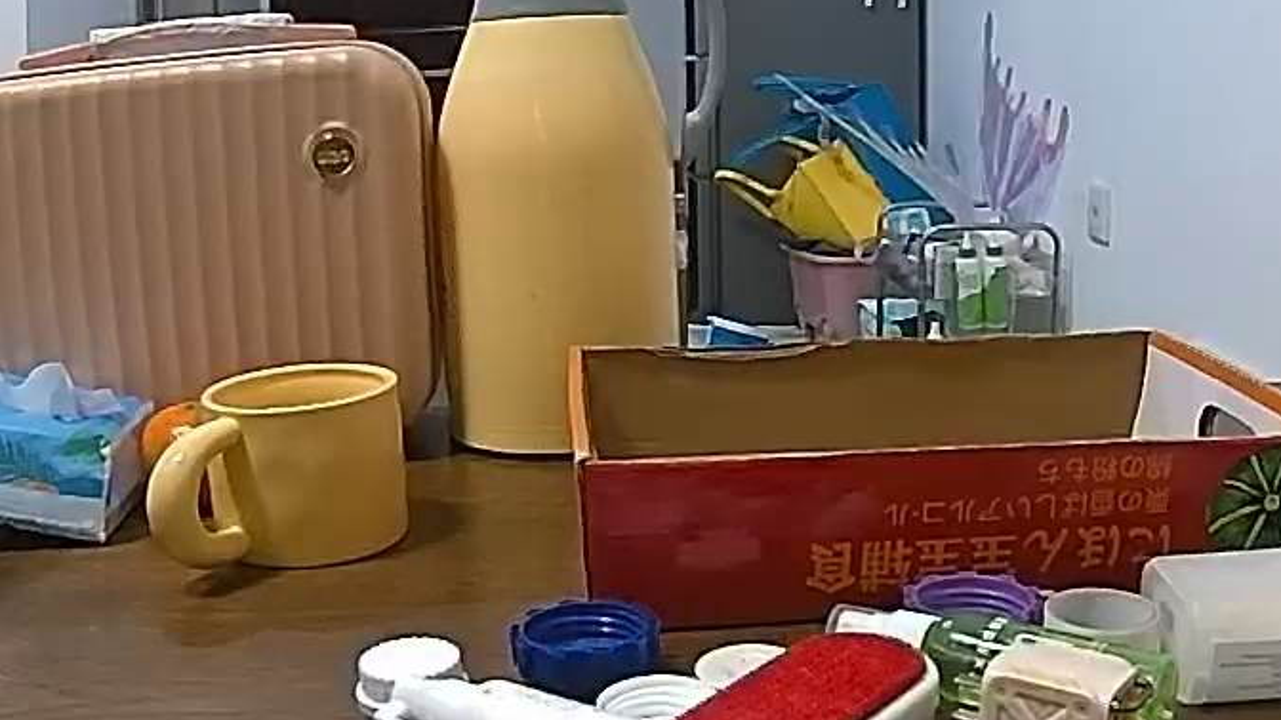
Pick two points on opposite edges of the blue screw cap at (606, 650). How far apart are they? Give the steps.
Physical span ~ 5.4 cm
Edges: (509, 650), (660, 650)
Span in pixels = 660 - 509 = 151 px
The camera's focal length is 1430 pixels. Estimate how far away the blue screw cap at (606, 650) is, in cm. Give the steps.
Depth = focal length * physical span / span in pixels = 1430 * 5.4 / 151 = 51.1 cm
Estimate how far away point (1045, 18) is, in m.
2.40
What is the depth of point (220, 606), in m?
0.60
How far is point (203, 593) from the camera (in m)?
0.62
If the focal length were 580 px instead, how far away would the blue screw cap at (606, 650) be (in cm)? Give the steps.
Depth = focal length * physical span / span in pixels = 580 * 5.4 / 151 = 20.7 cm
